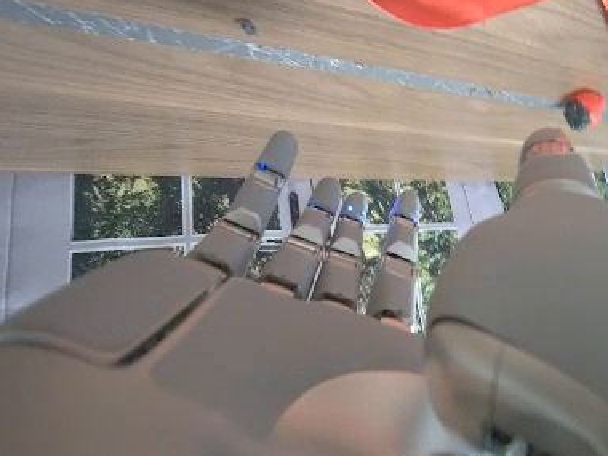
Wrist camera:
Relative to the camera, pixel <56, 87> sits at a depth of 0.326 metres.
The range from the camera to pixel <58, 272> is 0.461 metres.
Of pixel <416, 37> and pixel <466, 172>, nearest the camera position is pixel <416, 37>.
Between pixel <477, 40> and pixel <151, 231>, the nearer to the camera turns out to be pixel <477, 40>.
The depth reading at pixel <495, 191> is 0.700 metres.
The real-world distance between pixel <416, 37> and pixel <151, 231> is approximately 0.380 metres.
